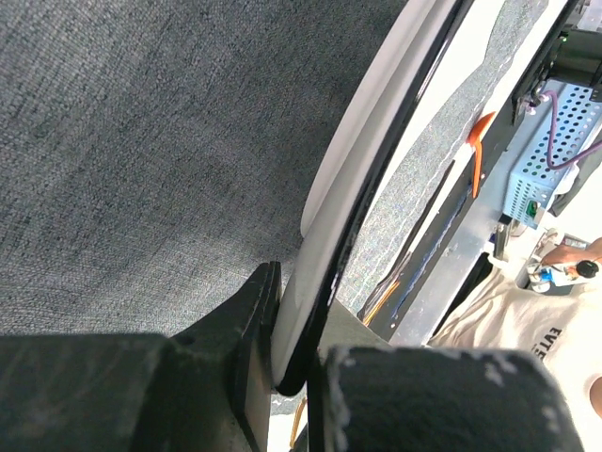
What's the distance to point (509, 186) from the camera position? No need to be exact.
Around 73 cm
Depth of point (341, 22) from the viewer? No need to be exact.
Around 16 cm
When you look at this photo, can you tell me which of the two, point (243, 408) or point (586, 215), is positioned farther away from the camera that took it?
Point (586, 215)
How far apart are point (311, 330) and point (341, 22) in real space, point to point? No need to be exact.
Around 14 cm
